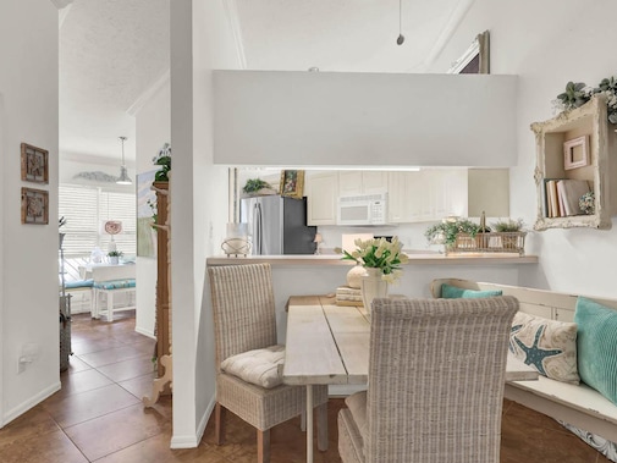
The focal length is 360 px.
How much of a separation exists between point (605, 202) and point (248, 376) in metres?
2.02

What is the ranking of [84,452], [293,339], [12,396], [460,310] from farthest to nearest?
[12,396]
[84,452]
[293,339]
[460,310]

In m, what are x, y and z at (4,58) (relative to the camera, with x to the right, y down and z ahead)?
(-2.00, -1.14, 2.36)

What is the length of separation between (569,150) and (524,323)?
1076mm

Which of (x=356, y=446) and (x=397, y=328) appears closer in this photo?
(x=397, y=328)

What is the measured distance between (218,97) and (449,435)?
8.19ft

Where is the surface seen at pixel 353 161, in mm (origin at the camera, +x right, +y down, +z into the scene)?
(343, -528, 2690)

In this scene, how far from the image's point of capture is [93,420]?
2.35 m

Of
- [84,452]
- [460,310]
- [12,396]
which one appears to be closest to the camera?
[460,310]

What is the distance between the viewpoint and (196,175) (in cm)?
208

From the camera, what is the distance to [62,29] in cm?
306

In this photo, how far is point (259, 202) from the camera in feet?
15.2

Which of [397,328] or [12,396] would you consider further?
[12,396]

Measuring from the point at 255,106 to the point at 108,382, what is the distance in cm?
255

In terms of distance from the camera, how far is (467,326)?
1027 mm

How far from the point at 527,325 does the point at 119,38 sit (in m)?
3.84

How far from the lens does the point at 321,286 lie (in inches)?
105

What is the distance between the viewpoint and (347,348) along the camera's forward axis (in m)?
1.44

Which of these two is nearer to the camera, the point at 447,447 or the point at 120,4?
the point at 447,447

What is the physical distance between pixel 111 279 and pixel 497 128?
5351 millimetres

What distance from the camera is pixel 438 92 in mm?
2682

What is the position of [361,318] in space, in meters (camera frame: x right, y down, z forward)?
(0.29, 0.47, 1.94)

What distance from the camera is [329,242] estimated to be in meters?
5.17
